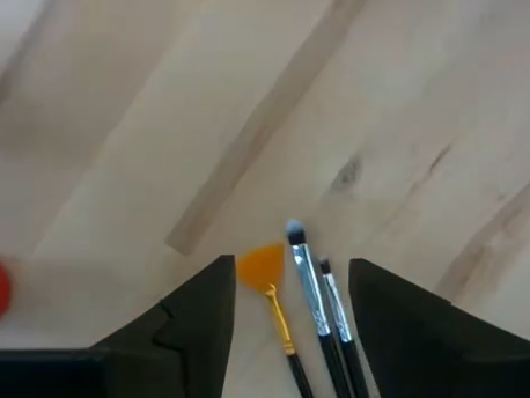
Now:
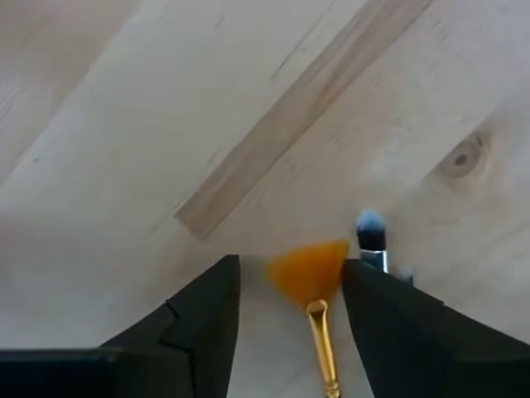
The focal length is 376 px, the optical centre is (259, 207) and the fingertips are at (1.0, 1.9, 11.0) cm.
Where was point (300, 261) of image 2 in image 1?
[254, 260]
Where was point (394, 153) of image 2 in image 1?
[304, 176]
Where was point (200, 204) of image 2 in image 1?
[182, 230]
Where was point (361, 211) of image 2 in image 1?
[287, 221]
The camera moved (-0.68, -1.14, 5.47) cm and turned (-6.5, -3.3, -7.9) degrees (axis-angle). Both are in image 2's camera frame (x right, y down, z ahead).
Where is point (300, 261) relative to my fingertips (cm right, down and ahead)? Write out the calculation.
In image 1: (254, 260)
Lens distortion: small
Without the rotation = (254, 260) rotated by (6.5, 3.3, 7.9) degrees = (271, 217)
Disparity in y = 217 - 261 = -44 px
Pixels from centre = 217 - 207 = 10 px
Depth = (focal length * move down - pixels from centre * move ahead) / disparity = (376 * (-1.14) - 10 * 5.47) / (-44) = (-428.64 - 54.7) / (-44) = -483.34 / (-44) = 11.0 cm
Right of the camera = (x - centre x) * depth / focal length = (300 - 259) * 11.0 / 376 = 1.2 cm
Down from the camera = (y - centre y) * depth / focal length = (261 - 207) * 11.0 / 376 = 1.6 cm
From the fingertips = (right, down, depth) - fingertips = (1.2, 1.6, 11.0) - (1.0, 1.9, 11.0) = (0.2, -0.3, 0.0) cm
Between the fingers? yes
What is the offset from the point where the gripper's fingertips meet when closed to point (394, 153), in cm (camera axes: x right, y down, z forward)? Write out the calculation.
In image 1: (304, 176)
Lens distortion: small
Without the rotation = (304, 176) rotated by (6.5, 3.3, 7.9) degrees = (334, 140)
Disparity in x = 334 - 394 = -60 px
Pixels from centre = 334 - 259 = 75 px
Depth = (focal length * move right - pixels from centre * move ahead) / disparity = (376 * (-0.68) - 75 * 5.47) / (-60) = (-255.68 - 410.25) / (-60) = -665.93 / (-60) = 11.1 cm
Right of the camera = (x - centre x) * depth / focal length = (394 - 259) * 11.1 / 376 = 4.0 cm
Down from the camera = (y - centre y) * depth / focal length = (153 - 207) * 11.1 / 376 = -1.6 cm
From the fingertips = (right, down, depth) - fingertips = (4.0, -1.6, 11.1) - (1.0, 1.9, 11.0) = (3.0, -3.5, 0.1) cm
Between the fingers? no
